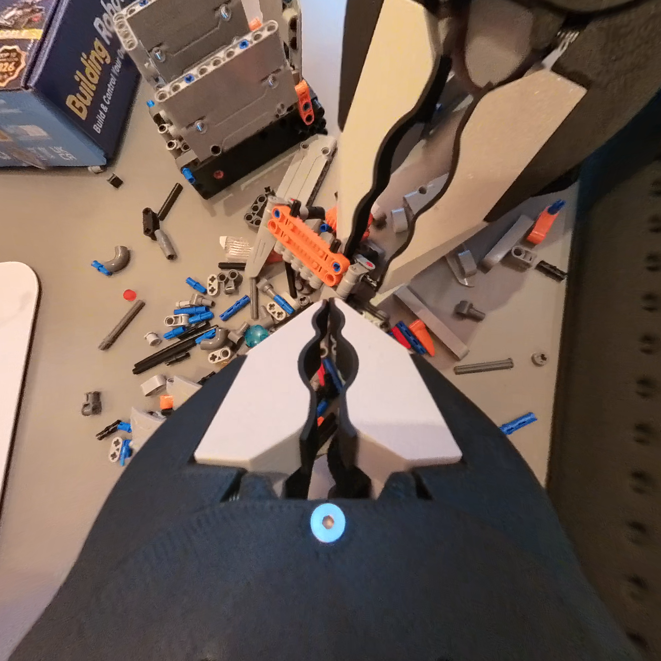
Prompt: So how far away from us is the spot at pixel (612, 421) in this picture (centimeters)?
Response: 13.3 cm

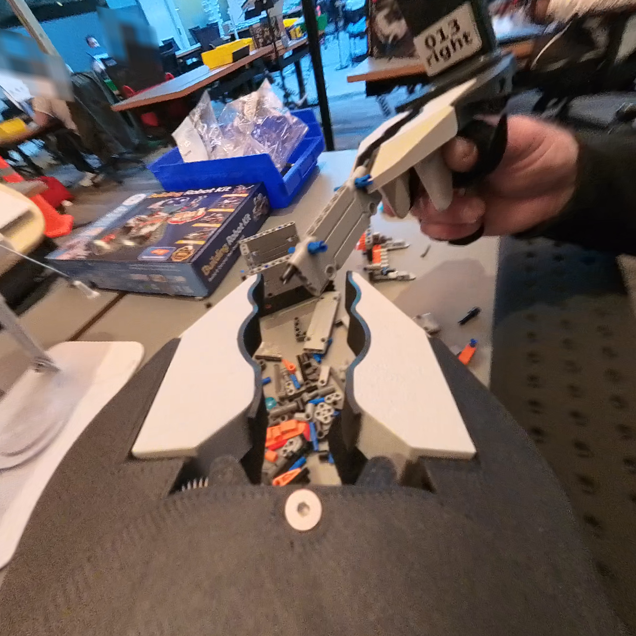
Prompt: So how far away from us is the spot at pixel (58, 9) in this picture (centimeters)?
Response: 430.0 cm

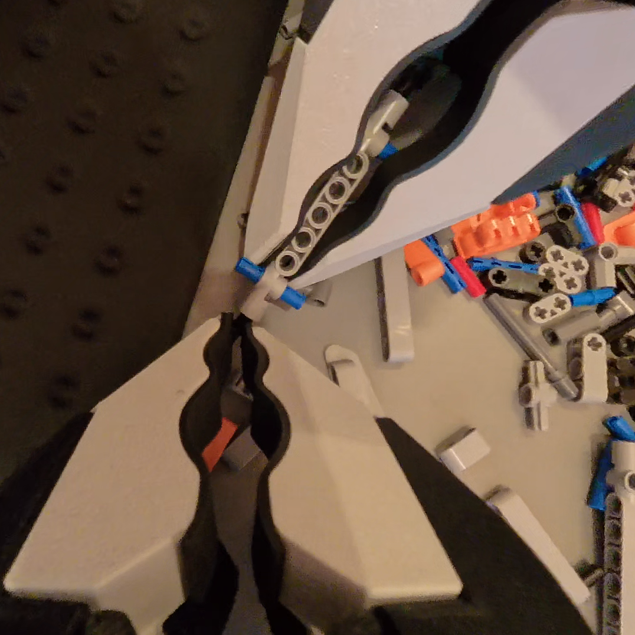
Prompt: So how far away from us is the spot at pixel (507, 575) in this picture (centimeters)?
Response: 6.8 cm

